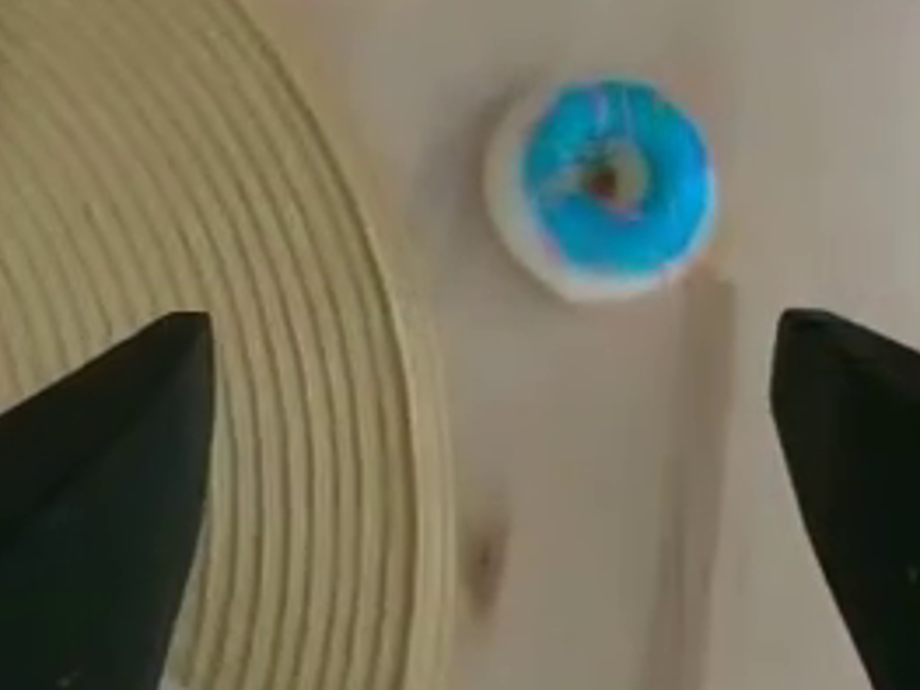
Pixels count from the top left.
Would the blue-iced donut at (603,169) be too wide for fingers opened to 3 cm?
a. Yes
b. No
a
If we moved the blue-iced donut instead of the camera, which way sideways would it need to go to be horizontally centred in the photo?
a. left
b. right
a
